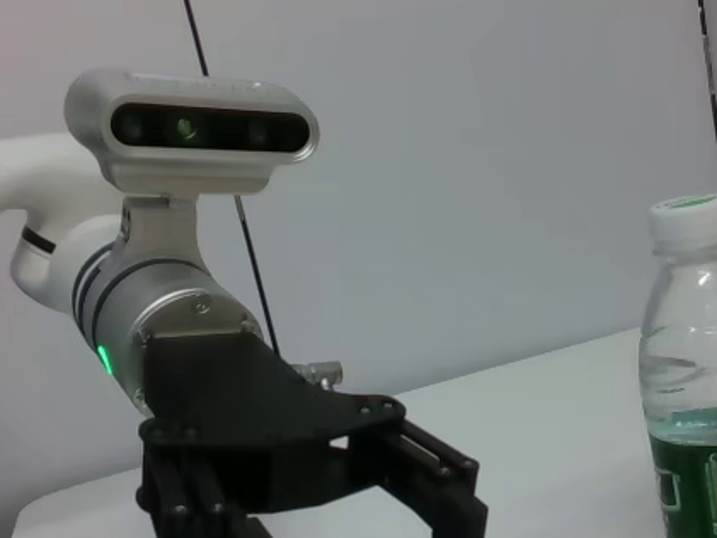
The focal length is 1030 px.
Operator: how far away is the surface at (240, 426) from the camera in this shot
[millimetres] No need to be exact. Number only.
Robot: 331
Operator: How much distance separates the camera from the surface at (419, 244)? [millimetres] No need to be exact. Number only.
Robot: 832
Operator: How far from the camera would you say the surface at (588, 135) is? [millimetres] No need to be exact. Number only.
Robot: 840
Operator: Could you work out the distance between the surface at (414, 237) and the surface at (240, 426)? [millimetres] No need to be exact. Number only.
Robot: 512
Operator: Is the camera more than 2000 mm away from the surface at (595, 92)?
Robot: No.
